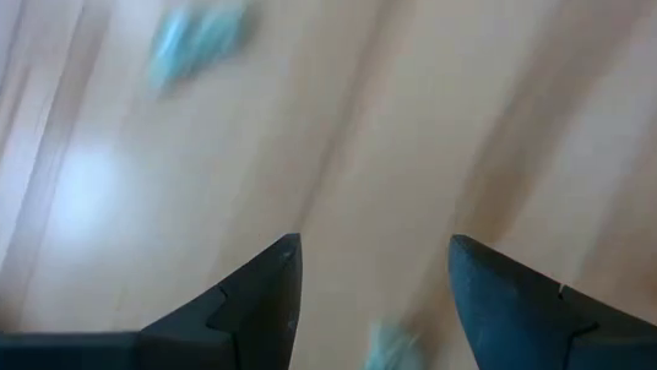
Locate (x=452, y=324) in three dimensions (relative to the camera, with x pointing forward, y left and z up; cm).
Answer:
(14.3, -4.5, -5.1)

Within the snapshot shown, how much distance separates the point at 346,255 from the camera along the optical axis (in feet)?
0.518

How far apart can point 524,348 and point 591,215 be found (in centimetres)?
8.0

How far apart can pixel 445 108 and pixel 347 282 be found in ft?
0.252

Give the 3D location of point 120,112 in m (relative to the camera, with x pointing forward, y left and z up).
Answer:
(0.201, 0.104, 0.037)

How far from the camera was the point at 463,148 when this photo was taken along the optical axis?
0.142m

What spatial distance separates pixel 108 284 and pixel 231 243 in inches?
3.04

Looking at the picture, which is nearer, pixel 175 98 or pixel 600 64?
pixel 600 64

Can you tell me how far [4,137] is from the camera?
23.3 cm

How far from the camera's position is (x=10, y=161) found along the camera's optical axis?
9.08 inches

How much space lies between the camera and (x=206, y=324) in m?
0.061

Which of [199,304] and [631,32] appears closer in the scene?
[199,304]

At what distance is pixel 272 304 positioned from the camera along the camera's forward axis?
7.6cm

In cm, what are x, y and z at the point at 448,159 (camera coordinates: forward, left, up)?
(14.4, -4.4, 0.9)

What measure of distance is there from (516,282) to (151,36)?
19.3 cm

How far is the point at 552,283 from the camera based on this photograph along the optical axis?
74 millimetres

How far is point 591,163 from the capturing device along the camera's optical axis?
0.127 metres

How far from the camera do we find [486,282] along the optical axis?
8.2 centimetres

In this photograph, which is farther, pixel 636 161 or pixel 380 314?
pixel 380 314

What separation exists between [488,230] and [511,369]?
7.1 cm

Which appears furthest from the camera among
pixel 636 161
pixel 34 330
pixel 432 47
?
pixel 34 330

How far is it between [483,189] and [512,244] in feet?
0.070

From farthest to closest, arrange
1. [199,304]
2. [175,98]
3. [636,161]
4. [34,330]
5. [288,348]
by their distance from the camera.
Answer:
[34,330] > [175,98] > [636,161] > [288,348] > [199,304]
